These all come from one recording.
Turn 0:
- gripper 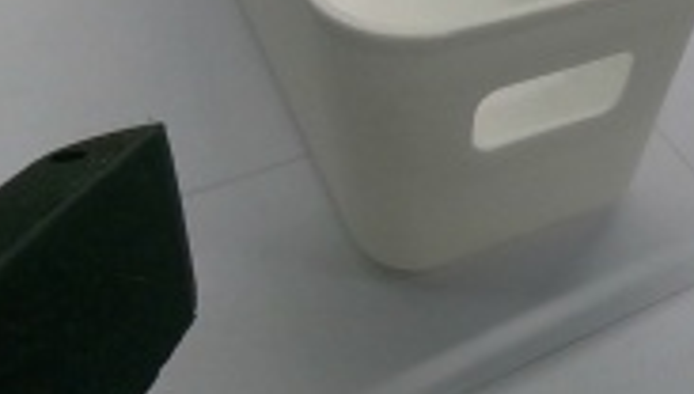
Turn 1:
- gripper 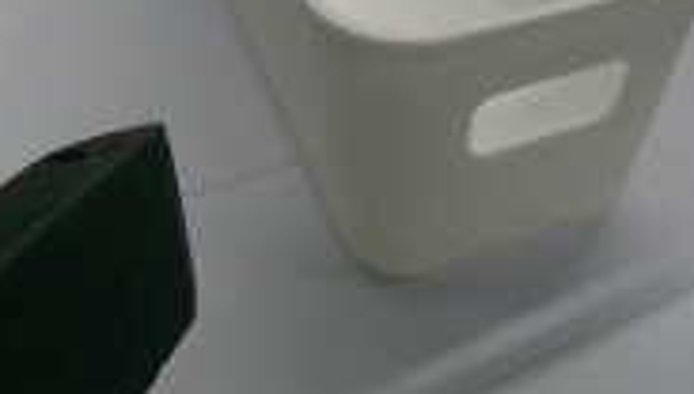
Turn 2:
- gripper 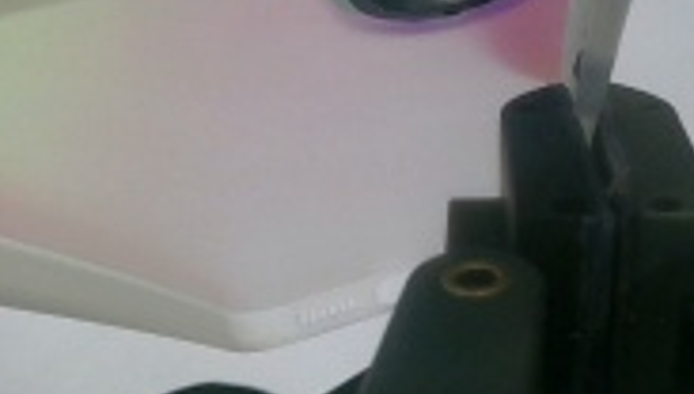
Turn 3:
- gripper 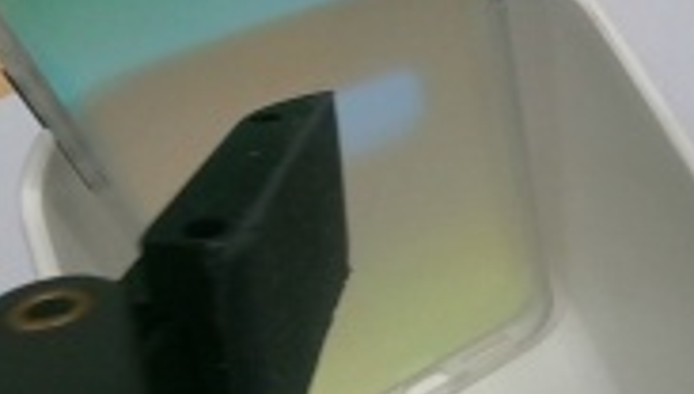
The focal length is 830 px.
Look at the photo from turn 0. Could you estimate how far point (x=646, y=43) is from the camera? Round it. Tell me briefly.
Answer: That's 0.18 m.
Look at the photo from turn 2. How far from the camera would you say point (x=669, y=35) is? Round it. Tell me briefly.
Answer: About 0.35 m.
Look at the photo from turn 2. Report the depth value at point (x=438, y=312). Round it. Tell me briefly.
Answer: It's about 0.08 m away.
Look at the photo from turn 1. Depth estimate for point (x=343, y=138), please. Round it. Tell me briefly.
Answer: About 0.19 m from the camera.
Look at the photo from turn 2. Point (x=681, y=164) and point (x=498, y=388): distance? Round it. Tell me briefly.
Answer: Roughly 0.04 m.
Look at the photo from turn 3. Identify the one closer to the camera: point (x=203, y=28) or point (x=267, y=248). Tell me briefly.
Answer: Looks like point (x=267, y=248).
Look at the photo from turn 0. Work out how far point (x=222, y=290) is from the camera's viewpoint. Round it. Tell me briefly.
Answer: I'd estimate 0.23 m.
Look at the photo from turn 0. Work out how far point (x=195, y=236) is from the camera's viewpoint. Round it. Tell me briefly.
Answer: The depth is 0.25 m.
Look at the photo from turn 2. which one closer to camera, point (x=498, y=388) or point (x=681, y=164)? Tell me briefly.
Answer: Point (x=498, y=388), by the look of it.
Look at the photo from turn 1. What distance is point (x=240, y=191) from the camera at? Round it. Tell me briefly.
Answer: Close to 0.26 m.
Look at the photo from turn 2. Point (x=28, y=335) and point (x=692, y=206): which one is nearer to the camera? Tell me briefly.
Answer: Point (x=692, y=206) is in front.
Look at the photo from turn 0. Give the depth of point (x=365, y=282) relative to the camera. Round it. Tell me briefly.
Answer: Maybe 0.23 m.
